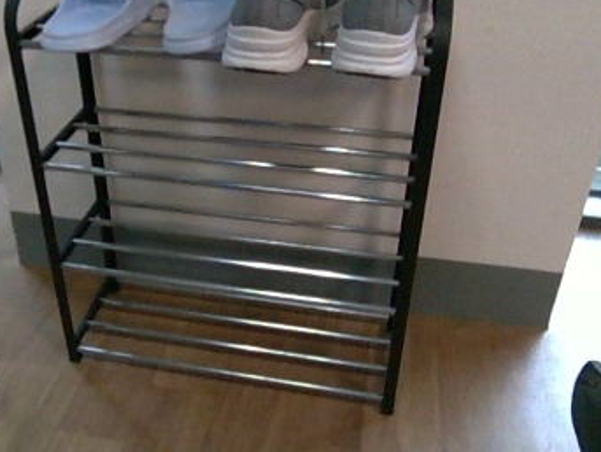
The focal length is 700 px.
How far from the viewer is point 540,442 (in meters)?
1.044

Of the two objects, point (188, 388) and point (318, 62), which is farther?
point (188, 388)

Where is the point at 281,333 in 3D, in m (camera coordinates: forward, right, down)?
(1.210, -0.035, 0.186)

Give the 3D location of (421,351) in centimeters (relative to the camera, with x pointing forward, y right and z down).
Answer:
(118.7, 19.8, 20.8)

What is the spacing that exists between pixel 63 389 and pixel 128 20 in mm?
587

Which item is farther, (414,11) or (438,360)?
(438,360)

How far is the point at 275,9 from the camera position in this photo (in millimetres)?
770

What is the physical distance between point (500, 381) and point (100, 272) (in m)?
0.696

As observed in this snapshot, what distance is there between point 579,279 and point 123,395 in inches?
33.34

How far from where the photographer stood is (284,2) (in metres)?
0.775

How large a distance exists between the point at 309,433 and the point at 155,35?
24.05 inches

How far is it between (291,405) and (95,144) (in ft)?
1.792

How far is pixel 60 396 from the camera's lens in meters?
1.071

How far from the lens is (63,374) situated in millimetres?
1111

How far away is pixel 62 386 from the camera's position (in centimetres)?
108.9

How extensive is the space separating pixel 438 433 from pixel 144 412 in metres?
0.440

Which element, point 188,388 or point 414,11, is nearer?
point 414,11

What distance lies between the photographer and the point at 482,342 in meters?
1.212

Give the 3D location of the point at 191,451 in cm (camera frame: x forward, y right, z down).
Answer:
(99.8, -15.8, 32.5)

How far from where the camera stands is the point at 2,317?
122.5 centimetres

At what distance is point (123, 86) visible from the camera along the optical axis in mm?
1127
